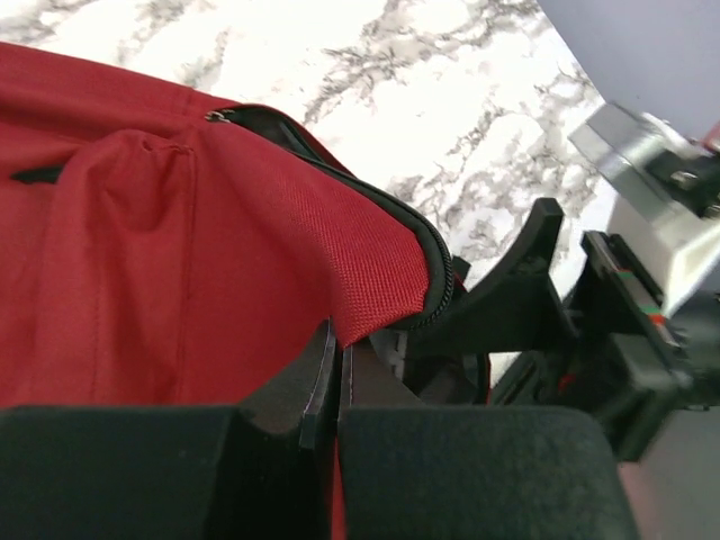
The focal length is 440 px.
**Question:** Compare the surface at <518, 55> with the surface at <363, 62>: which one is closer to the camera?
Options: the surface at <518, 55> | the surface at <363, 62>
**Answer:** the surface at <363, 62>

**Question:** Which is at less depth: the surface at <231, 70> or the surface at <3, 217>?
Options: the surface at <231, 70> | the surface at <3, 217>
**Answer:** the surface at <3, 217>

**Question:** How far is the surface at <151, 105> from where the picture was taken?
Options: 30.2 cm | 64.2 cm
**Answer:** 30.2 cm

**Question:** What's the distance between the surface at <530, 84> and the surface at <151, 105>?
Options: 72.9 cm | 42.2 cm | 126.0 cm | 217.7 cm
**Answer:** 42.2 cm

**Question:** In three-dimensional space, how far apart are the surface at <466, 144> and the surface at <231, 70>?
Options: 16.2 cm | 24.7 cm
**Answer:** 24.7 cm

